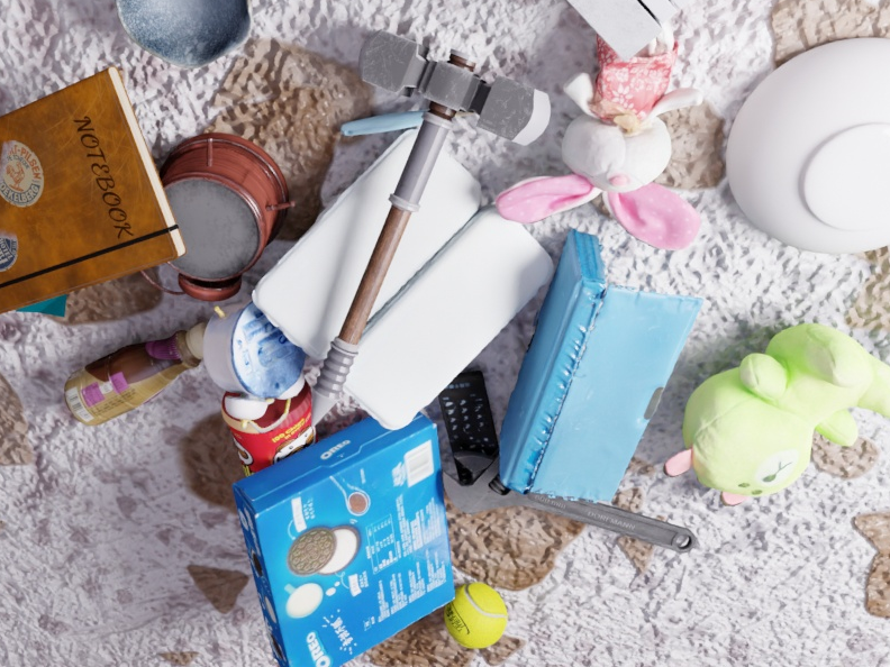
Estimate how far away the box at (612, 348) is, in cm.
90.0
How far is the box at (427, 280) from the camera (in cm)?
86.7
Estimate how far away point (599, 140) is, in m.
0.745
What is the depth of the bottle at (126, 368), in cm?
99.4
